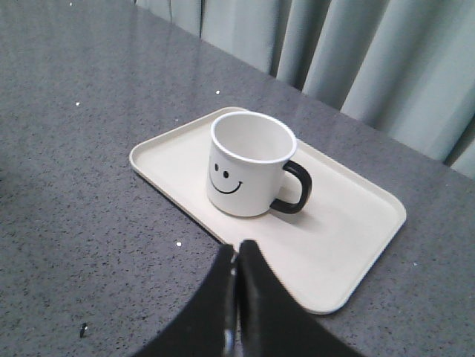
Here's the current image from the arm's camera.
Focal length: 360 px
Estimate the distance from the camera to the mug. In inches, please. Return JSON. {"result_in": 17.4}
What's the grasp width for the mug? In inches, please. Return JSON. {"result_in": 3.7}
